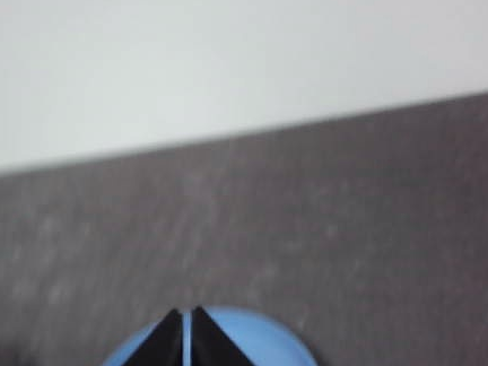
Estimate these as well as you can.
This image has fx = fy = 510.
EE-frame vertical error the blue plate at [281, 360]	Down by 205 mm
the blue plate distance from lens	426 mm
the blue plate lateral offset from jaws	Right by 81 mm
